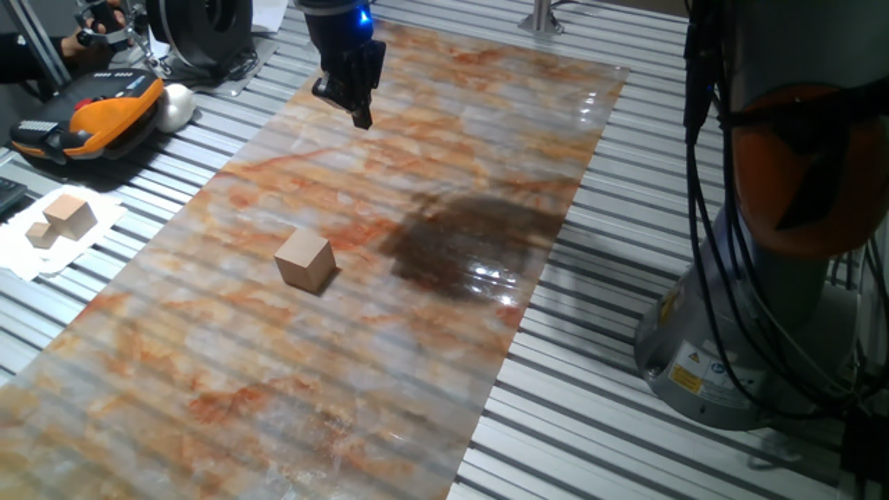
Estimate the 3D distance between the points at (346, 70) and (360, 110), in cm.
6.7
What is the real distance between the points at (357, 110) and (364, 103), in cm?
1.7
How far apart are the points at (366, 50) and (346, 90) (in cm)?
5.5
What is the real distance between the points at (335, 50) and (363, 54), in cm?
5.0
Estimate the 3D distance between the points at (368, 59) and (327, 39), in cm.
7.1
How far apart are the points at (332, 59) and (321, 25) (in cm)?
4.0
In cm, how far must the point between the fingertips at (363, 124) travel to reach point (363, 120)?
2.0
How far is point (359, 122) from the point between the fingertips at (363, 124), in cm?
2.2
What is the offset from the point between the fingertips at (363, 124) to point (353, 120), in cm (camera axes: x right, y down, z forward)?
-1.0, -0.1, -2.1
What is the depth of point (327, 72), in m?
0.745
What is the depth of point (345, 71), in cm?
75.8
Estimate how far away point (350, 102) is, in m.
0.784
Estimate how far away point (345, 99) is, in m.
0.772
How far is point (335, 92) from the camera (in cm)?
75.2
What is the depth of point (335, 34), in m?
0.711
